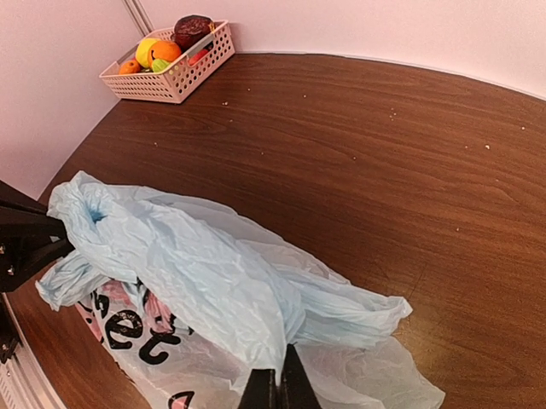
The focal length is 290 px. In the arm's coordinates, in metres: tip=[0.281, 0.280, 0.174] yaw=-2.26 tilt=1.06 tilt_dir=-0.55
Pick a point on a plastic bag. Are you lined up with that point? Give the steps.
Plastic bag: pixel (251, 291)
Where the gripper would land if lowered vertically: (281, 357)
Gap right in the image ≈ -0.004 m
Gap up in the image ≈ 0.019 m
Image right, in the arm's axes = (cos(yaw), sin(yaw)) = (cos(-2.26), sin(-2.26)) = (-0.636, -0.772)
Image up, in the arm's axes = (-sin(yaw), cos(yaw)) = (0.772, -0.636)
Move = gap right * image right + gap up * image up = -0.004 * (-0.636, -0.772) + 0.019 * (0.772, -0.636) = (0.017, -0.009) m
New position = tip + move = (0.281, 0.280) + (0.017, -0.009) = (0.298, 0.271) m
Length of the move = sqrt(0.017^2 + (-0.009)^2) = 0.019 m
Lined up (within 0.02 m)? 0.019 < 0.02, so yes
